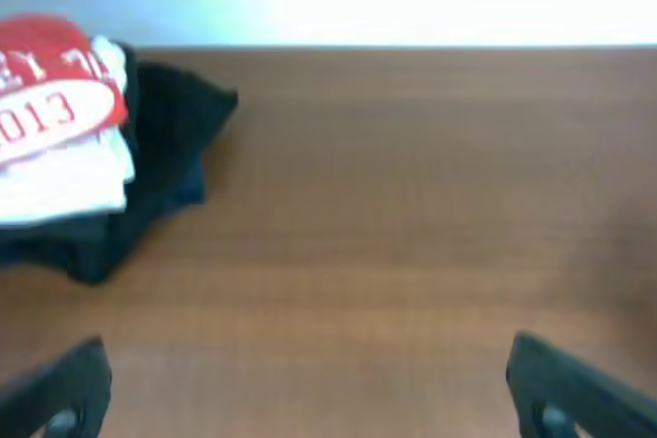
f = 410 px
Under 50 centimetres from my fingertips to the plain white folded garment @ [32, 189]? yes
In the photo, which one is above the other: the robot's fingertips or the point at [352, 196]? the point at [352, 196]
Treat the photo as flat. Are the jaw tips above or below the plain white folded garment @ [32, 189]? below
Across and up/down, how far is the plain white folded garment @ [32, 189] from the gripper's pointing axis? 24.0 centimetres left, 6.6 centimetres down
